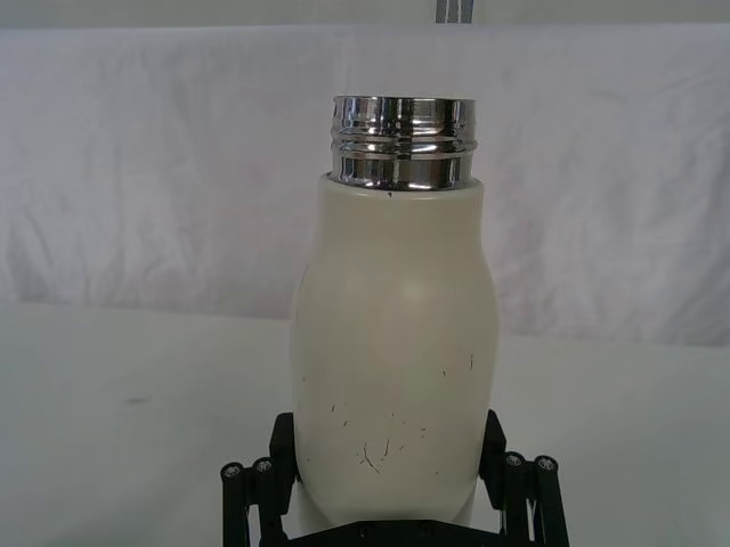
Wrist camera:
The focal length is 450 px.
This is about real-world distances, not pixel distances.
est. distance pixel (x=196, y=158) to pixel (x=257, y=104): 3.8 in.
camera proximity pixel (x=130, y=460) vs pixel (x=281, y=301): Pixel (x=130, y=460).
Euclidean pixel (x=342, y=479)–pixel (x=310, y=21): 27.9 in.
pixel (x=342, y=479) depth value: 5.5 in.
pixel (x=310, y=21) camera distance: 26.6 in.
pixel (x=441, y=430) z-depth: 5.2 in.
